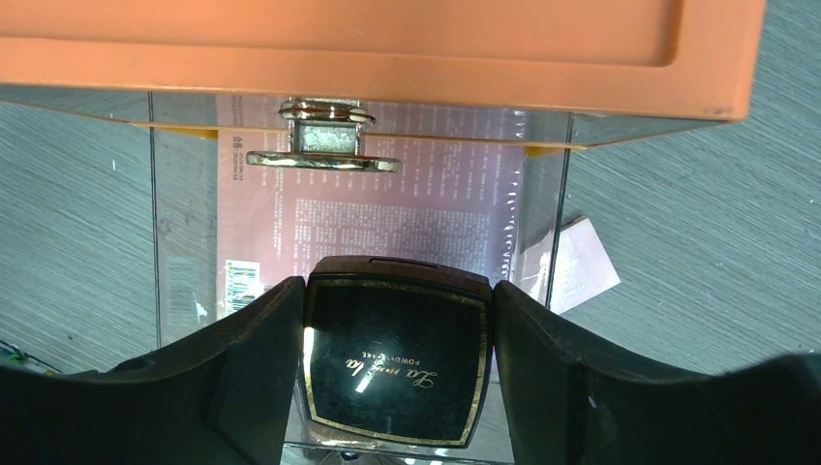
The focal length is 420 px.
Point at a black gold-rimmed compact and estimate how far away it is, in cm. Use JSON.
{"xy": [397, 349], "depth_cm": 13.3}
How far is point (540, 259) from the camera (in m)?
0.288
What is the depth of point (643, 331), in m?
0.301
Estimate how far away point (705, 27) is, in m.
0.070
